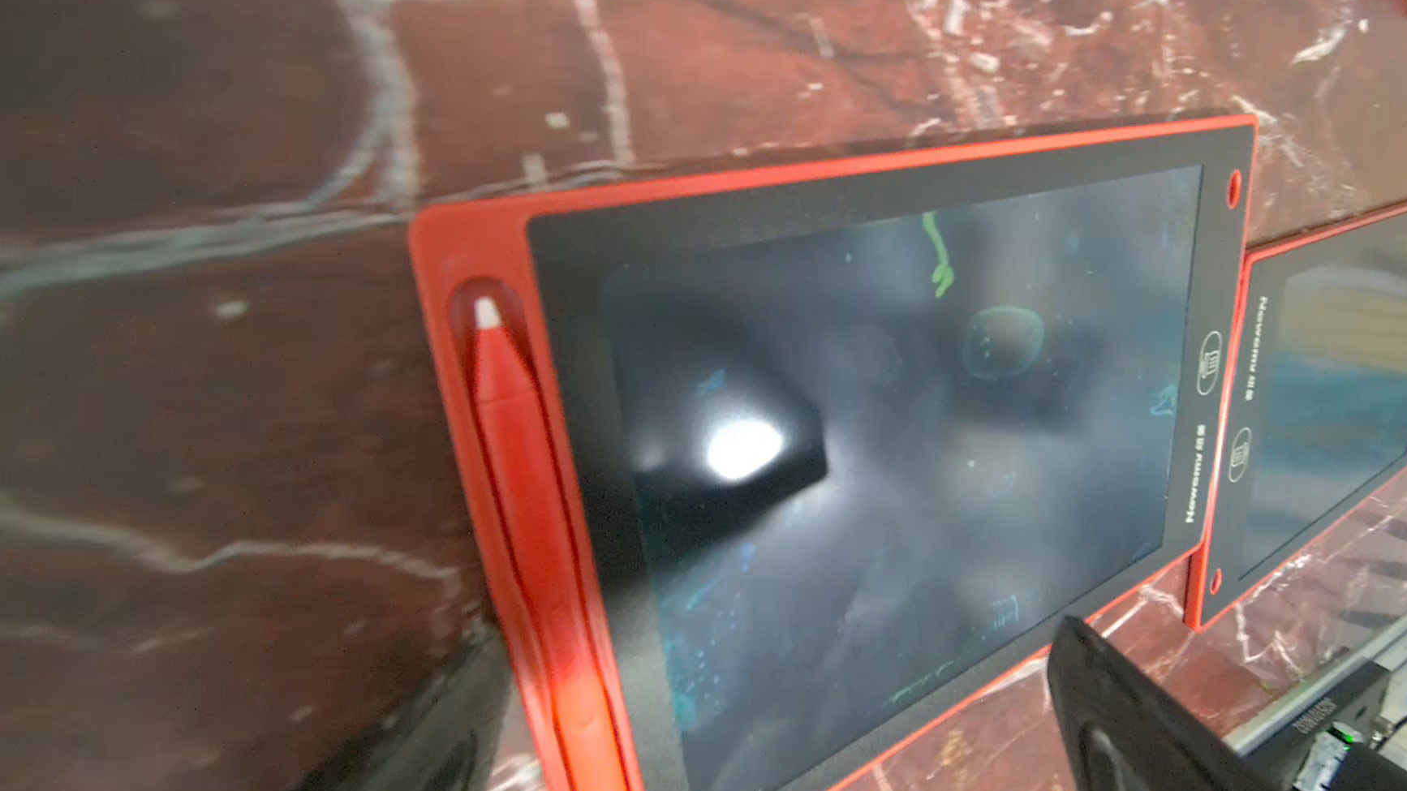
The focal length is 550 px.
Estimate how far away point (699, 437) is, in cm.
10.1
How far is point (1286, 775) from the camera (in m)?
0.292
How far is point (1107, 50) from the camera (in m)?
0.136
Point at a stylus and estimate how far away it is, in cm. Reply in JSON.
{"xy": [511, 421], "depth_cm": 8.5}
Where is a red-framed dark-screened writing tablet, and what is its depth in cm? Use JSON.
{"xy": [852, 397], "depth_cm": 11.7}
